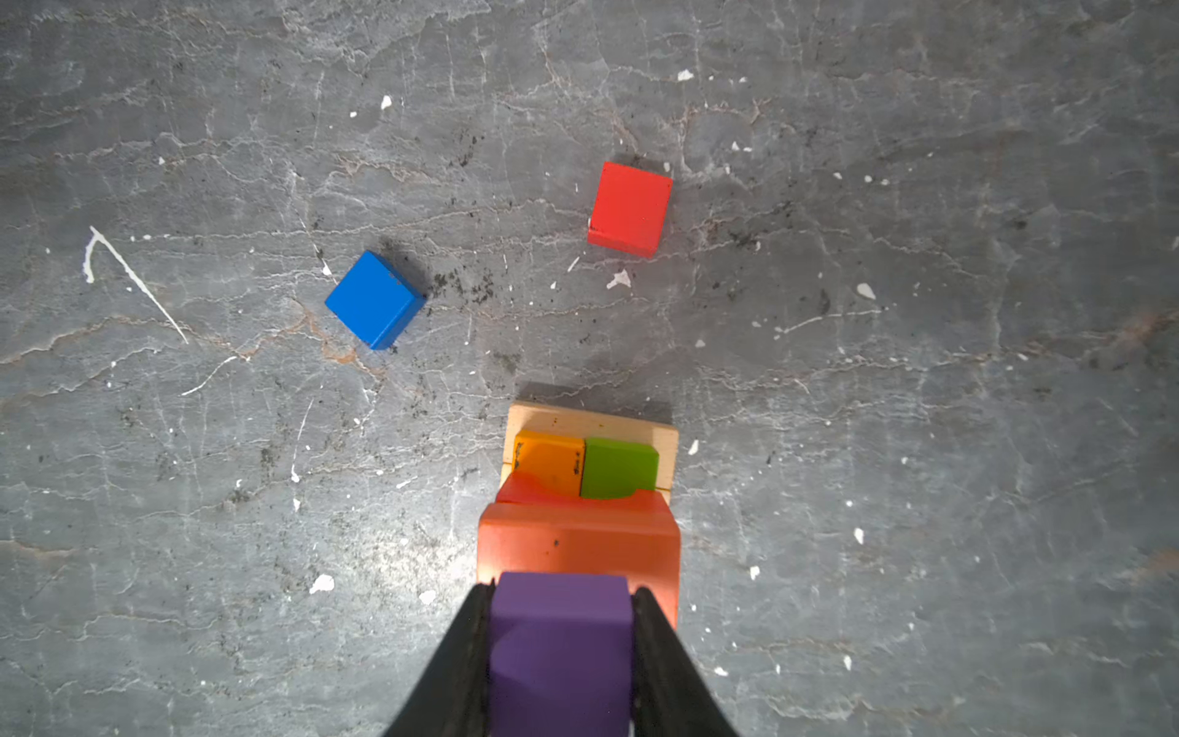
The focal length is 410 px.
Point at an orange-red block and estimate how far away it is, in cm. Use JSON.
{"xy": [576, 543], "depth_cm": 12.1}
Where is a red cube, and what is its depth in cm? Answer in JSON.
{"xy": [631, 209], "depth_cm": 17.4}
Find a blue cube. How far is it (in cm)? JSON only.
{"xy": [374, 300], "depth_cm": 18.0}
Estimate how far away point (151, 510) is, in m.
0.204
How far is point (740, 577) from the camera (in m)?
0.194
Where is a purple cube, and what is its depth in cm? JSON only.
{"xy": [560, 644], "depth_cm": 8.4}
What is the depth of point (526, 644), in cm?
8.4
